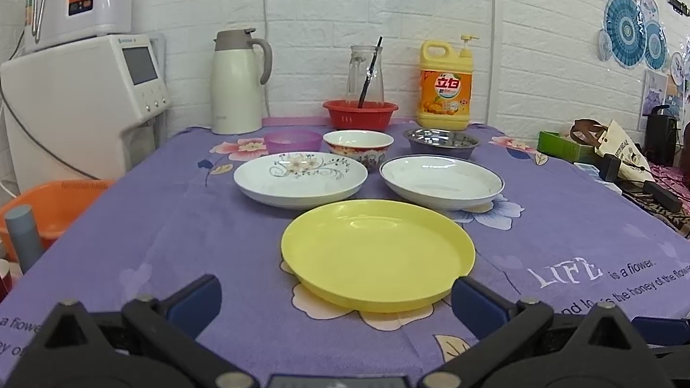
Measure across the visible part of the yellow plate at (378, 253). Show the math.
True span: about 17.3 cm
Edge pixels: (282, 256), (476, 256)
Apparent span = 476 - 282 = 194 px
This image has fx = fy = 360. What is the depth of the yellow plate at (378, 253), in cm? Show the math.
Distance = focal length * true span / apparent span = 360 * 17.3 / 194 = 32.1 cm
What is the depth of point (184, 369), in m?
0.06
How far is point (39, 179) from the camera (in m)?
0.67
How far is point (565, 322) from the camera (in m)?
0.08
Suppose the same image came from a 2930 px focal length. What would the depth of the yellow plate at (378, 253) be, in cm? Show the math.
Distance = focal length * true span / apparent span = 2930 * 17.3 / 194 = 261.3 cm
